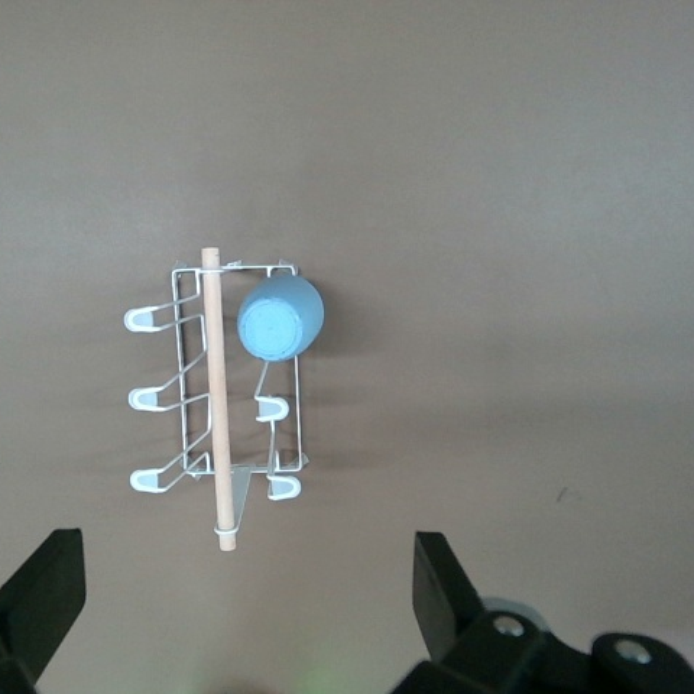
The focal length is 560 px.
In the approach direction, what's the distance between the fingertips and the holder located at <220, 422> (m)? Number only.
0.287

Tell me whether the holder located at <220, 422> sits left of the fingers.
Yes

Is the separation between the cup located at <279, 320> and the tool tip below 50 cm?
Yes

